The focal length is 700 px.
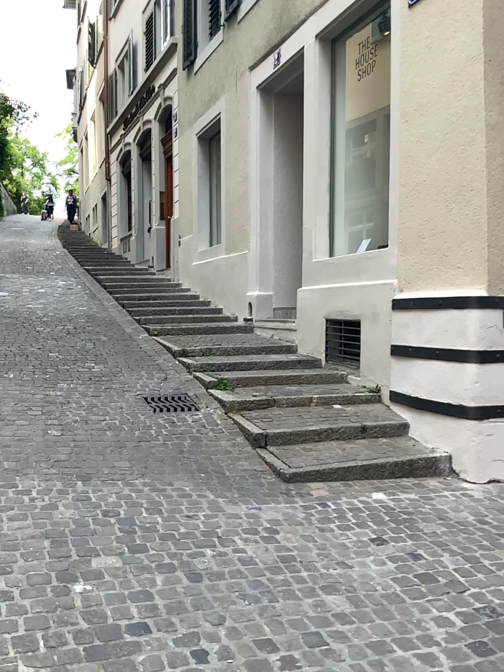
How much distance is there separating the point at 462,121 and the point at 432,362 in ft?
5.43

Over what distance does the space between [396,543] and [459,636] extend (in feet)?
2.69

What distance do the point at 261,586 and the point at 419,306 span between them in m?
2.55

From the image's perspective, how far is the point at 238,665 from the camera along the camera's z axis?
2349 mm

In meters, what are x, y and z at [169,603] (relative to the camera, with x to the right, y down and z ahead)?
(-0.32, 1.02, 2.68)

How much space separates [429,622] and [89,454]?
2243mm

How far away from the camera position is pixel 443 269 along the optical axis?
16.0 ft

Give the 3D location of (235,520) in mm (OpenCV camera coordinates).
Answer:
(-85, 934, 3550)

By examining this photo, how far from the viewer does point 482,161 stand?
4.65m

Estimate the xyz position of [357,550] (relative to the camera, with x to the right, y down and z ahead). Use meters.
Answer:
(0.50, 1.02, 3.34)

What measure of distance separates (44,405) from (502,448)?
313cm

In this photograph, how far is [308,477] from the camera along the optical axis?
14.1 feet

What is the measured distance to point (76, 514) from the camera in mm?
3353

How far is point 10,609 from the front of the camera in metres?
2.51

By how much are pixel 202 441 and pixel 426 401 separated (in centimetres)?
154

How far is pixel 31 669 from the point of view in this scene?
86.9 inches

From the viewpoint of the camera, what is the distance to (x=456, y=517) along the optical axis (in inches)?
151

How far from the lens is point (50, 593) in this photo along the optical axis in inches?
104
